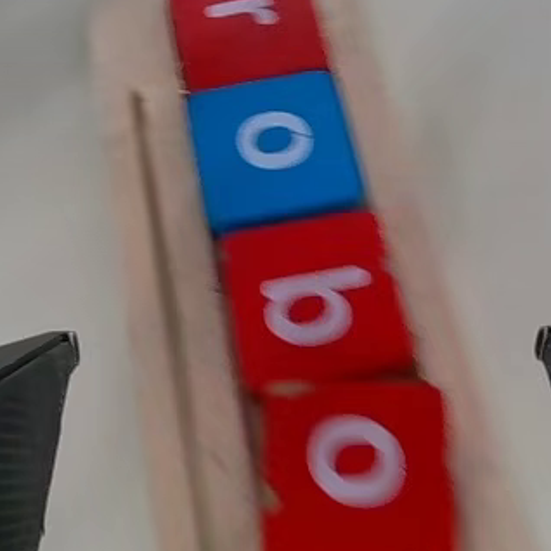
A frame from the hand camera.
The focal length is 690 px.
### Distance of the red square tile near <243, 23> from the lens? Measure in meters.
About 0.143 m.

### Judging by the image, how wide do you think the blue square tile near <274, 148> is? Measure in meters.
Roughly 0.029 m.

